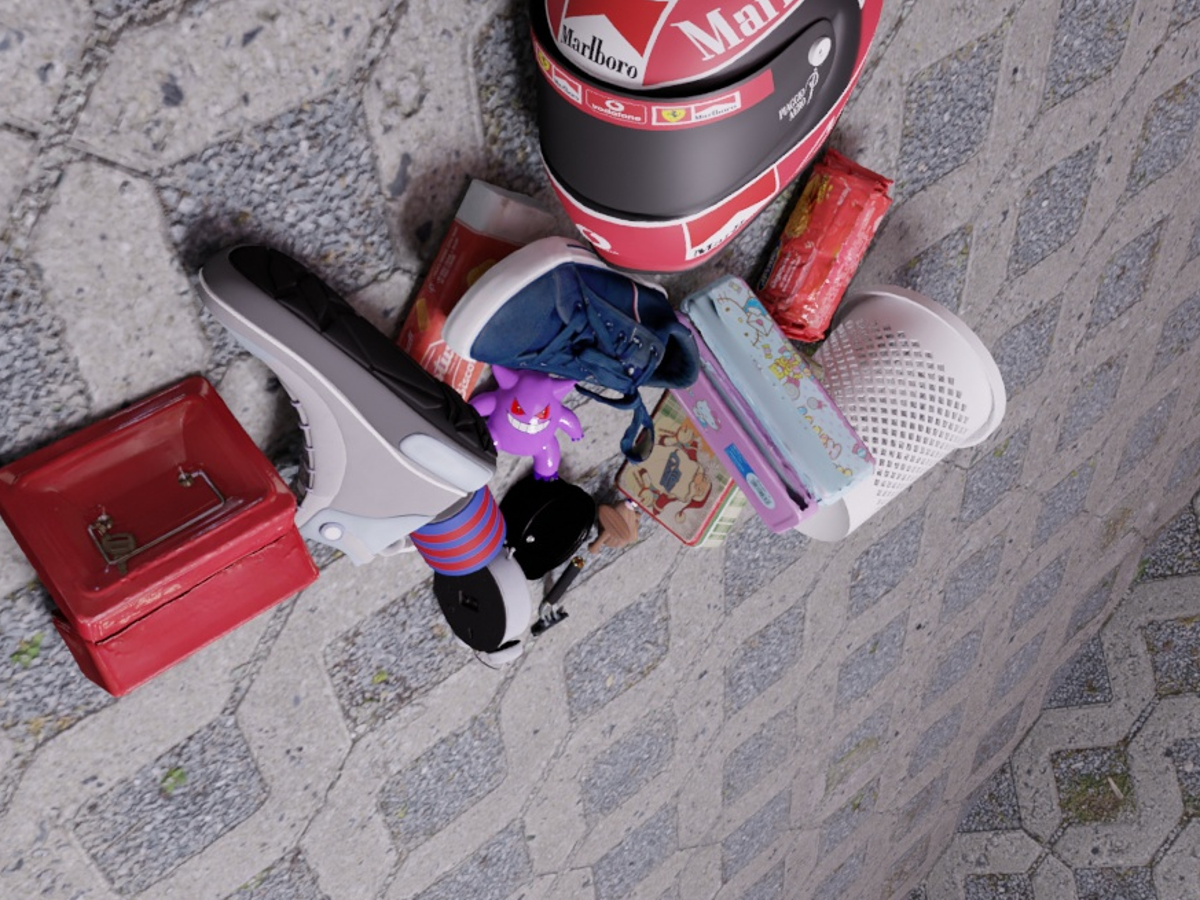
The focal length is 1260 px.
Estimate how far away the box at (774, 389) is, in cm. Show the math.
Opposite edges: (685, 297), (832, 503)
Actual size ≈ 21.9 cm
Apparent size = √((832 − 685)² + (503 − 297)²) = 253 px
Distance from the camera = focal length × actual size ÷ apparent size = 1260 × 21.9 ÷ 253 = 109.1 cm
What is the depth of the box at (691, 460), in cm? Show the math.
Opposite edges: (675, 390), (778, 531)
Actual size ≈ 16.3 cm
Apparent size = √((778 − 675)² + (531 − 390)²) = 175 px
Distance from the camera = focal length × actual size ÷ apparent size = 1260 × 16.3 ÷ 175 = 117.4 cm
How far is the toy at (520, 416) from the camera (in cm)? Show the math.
Opposite edges: (492, 371), (583, 433)
Actual size ≈ 9.1 cm
Apparent size = √((583 − 492)² + (433 − 371)²) = 110 px
Distance from the camera = focal length × actual size ÷ apparent size = 1260 × 9.1 ÷ 110 = 104.2 cm
